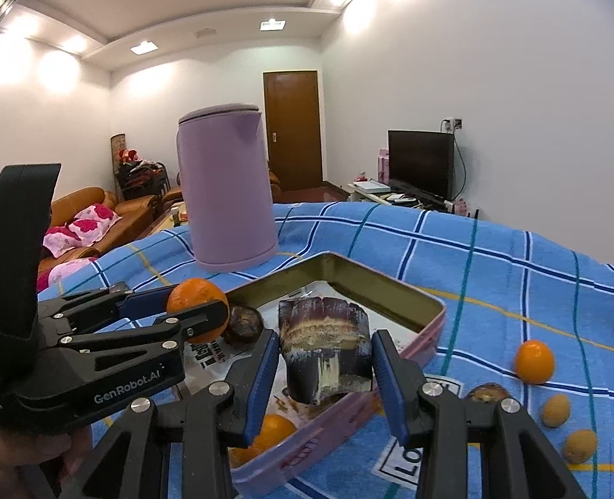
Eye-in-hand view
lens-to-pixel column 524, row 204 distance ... 1.07 m
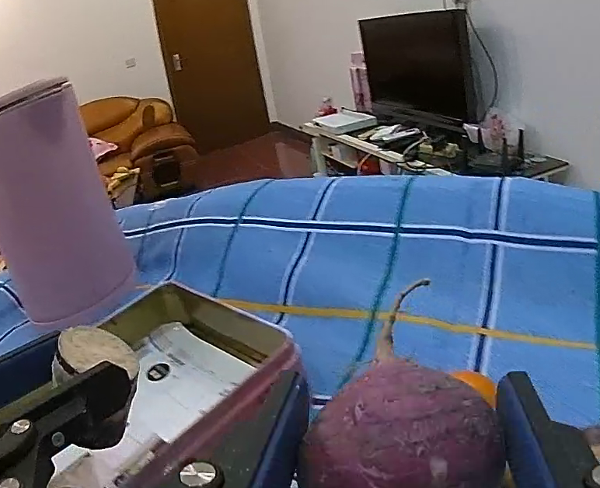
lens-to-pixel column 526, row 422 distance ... 0.08 m
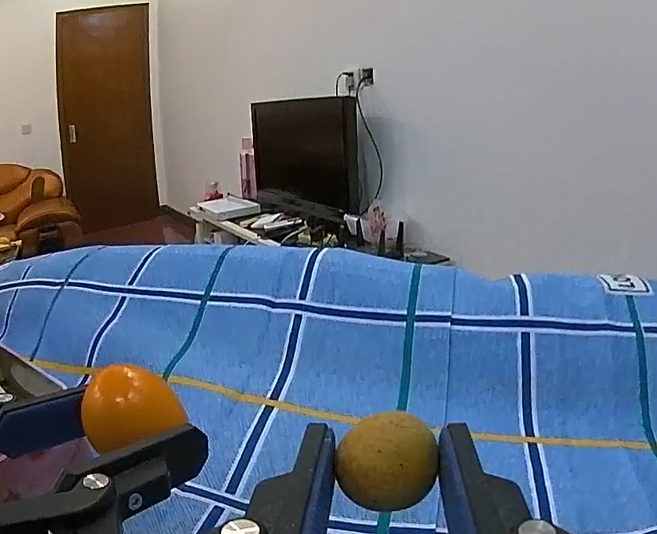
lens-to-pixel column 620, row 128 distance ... 1.02 m
